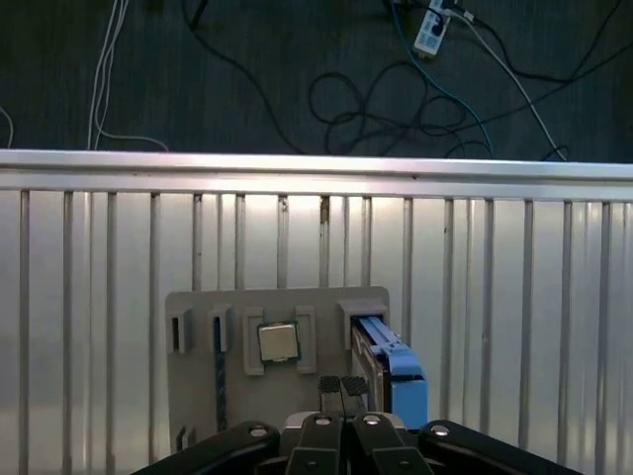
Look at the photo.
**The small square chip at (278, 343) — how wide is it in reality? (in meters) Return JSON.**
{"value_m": 0.033}

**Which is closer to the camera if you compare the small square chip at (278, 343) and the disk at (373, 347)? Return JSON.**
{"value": "disk"}

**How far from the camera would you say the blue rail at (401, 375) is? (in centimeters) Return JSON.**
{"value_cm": 21.6}

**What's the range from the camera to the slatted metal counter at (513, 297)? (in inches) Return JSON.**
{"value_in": 15.0}

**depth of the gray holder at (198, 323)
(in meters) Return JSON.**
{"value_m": 0.358}

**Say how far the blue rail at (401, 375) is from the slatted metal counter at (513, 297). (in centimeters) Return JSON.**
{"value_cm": 22.1}

